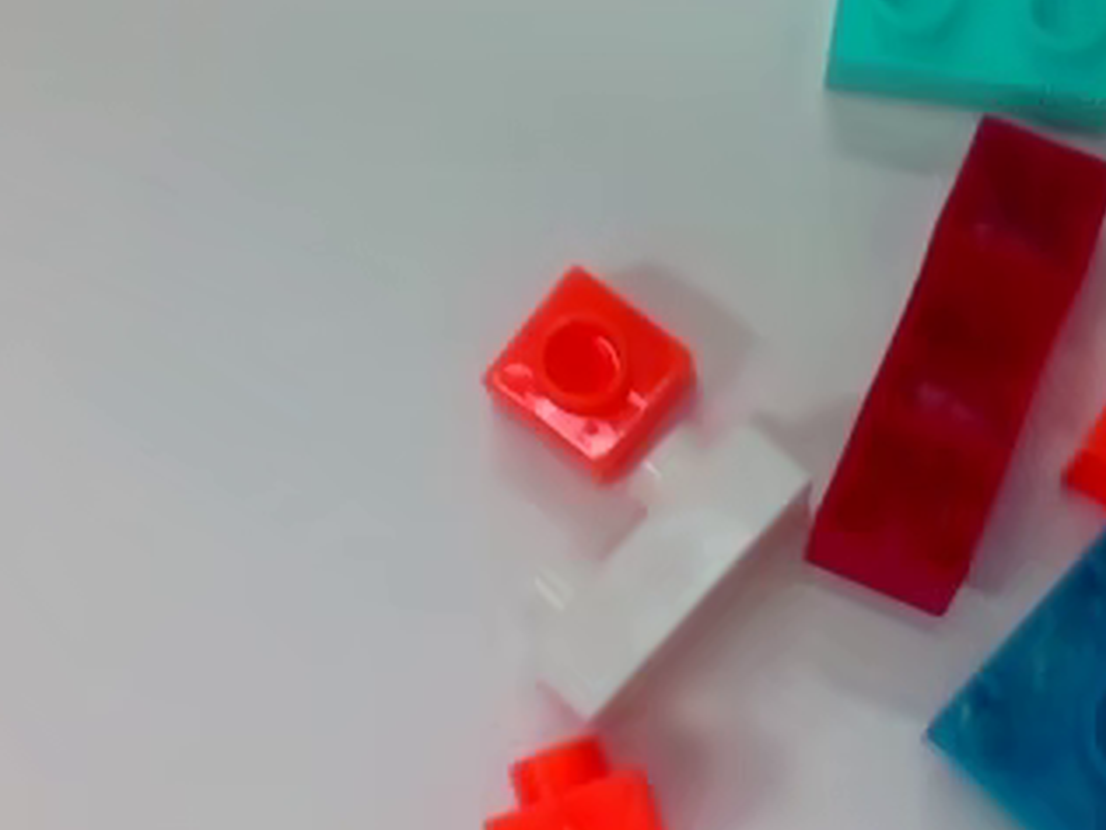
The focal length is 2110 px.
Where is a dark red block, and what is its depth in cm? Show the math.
Pixel: (904, 509)
Opposite edges: (874, 586), (1052, 141)
Span in the image = sqrt((1052 - 874)^2 + (586 - 141)^2) = 479 px
True span ≈ 5.0 cm
Distance = focal length * true span / span in the image = 2110 * 5.0 / 479 = 22.0 cm
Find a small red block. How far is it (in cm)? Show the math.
Pixel: (593, 369)
Opposite edges: (530, 323), (658, 426)
Span in the image = sqrt((658 - 530)^2 + (426 - 323)^2) = 164 px
True span ≈ 1.7 cm
Distance = focal length * true span / span in the image = 2110 * 1.7 / 164 = 21.9 cm
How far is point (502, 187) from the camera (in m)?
0.225
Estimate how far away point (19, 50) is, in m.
0.228
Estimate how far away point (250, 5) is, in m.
0.230
